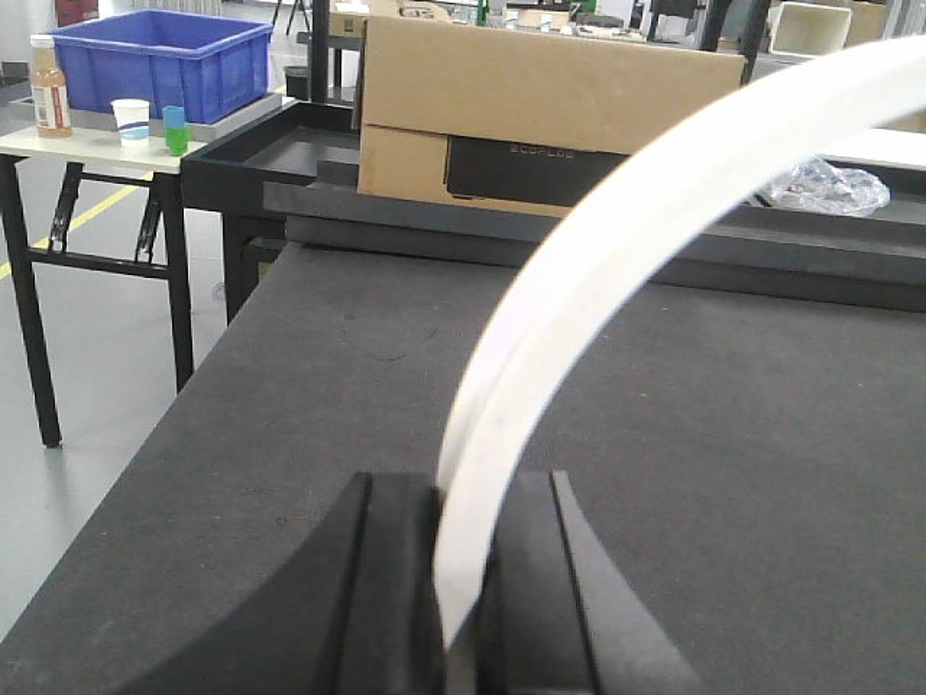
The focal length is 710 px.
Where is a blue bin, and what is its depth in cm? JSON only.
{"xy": [200, 64], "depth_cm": 146.4}
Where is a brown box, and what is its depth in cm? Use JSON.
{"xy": [499, 119], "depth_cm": 89.9}
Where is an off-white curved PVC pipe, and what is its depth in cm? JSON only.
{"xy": [741, 141], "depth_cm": 8.1}
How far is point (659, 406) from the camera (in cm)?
69.2
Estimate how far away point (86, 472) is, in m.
1.62
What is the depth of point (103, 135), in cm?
146.9
